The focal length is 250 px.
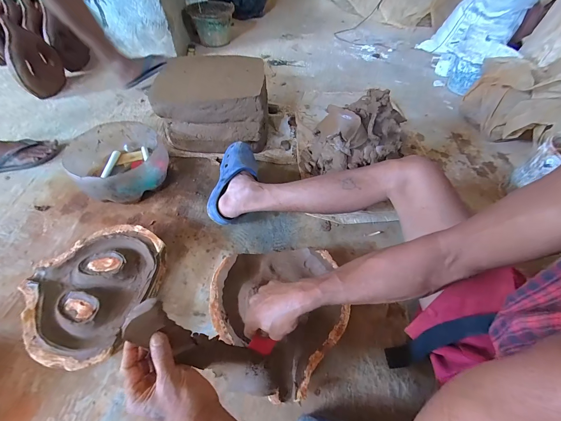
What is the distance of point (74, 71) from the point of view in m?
1.08

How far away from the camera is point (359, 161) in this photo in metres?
0.69

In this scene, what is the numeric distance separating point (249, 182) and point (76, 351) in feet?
1.51

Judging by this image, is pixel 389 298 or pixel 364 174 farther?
pixel 364 174

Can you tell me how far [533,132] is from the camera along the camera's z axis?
81.8 centimetres

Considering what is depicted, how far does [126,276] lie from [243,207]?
290 millimetres

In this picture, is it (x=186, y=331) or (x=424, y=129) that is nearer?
(x=186, y=331)

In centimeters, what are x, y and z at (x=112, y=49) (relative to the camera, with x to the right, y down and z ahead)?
(-62.0, -59.5, 90.7)

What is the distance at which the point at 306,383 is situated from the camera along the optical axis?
0.43m

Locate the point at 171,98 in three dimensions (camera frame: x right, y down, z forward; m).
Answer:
(-0.296, -0.305, 0.667)

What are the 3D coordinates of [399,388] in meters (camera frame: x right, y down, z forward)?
(0.225, 0.335, 0.462)

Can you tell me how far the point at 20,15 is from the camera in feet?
3.31

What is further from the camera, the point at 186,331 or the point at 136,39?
the point at 136,39

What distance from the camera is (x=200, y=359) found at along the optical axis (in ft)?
1.25

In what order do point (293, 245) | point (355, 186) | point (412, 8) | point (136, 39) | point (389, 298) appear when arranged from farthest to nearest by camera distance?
point (412, 8) → point (136, 39) → point (293, 245) → point (355, 186) → point (389, 298)

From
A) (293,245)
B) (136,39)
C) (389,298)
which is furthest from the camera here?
(136,39)

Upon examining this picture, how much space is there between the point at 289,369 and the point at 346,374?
0.12m

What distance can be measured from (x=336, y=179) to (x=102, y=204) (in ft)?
2.08

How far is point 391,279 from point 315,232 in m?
0.32

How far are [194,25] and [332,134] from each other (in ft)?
3.75

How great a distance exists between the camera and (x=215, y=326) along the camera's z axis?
18.36 inches

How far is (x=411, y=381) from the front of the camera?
1.530 ft

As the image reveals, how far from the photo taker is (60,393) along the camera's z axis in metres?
0.44
